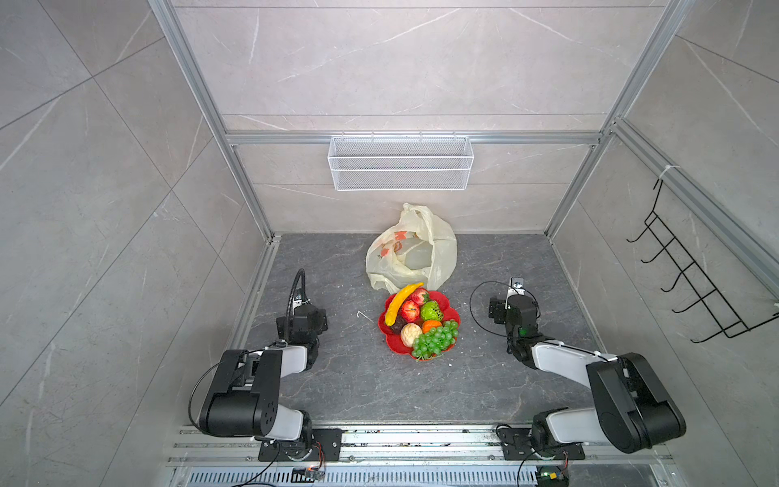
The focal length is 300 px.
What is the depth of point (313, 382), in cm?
85.3
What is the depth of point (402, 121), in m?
0.902
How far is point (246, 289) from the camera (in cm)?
112.1
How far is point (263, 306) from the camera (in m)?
1.017
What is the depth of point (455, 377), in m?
0.863
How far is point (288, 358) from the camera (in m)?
0.595
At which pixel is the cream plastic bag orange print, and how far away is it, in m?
(420, 248), 1.172 m
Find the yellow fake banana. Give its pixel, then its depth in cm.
(392, 313), 89.2 cm
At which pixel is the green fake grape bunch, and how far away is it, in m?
(433, 343), 0.829 m
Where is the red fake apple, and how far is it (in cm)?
(410, 311), 92.8 cm
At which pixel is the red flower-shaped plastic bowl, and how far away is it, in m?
(422, 323), 0.936 m
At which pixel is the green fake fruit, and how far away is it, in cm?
(431, 310), 92.6 cm
